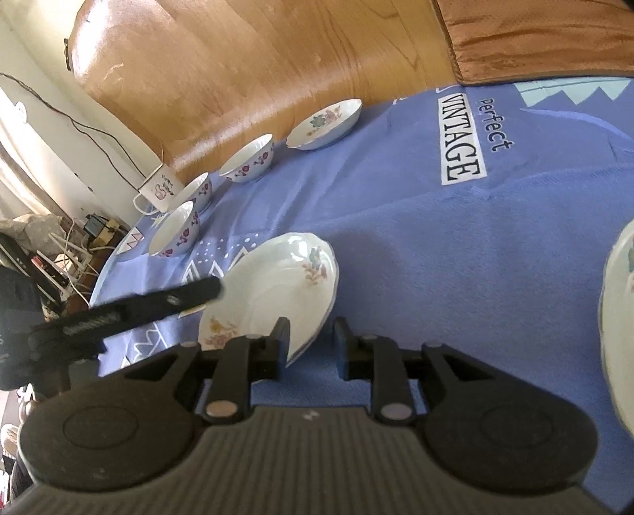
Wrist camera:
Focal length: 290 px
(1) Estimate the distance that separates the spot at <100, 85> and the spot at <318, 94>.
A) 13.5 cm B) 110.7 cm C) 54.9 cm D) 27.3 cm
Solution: C
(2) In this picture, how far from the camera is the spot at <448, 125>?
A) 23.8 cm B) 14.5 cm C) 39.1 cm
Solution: A
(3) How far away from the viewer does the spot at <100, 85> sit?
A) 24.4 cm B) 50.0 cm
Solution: B
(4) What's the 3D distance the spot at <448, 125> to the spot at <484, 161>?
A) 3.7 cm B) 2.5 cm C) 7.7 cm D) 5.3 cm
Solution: C
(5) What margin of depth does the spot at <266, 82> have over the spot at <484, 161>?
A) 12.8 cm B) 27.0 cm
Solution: B
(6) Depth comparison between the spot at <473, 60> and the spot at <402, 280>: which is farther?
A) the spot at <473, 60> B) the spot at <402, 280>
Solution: A
